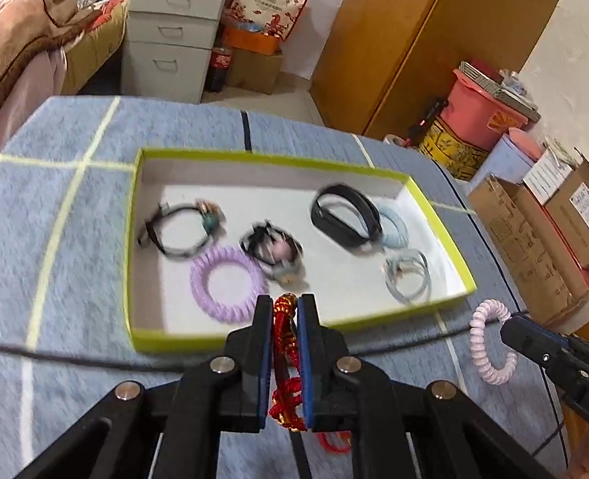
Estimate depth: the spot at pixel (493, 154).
911 millimeters

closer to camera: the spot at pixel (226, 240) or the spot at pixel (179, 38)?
the spot at pixel (226, 240)

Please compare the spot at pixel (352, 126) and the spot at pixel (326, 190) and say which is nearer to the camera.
the spot at pixel (326, 190)

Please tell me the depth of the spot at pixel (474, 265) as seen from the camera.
326 millimeters

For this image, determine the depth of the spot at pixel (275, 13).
1212 millimeters

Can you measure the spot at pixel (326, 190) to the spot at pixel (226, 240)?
104 millimeters

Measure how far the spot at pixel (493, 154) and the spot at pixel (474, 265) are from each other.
836 millimeters

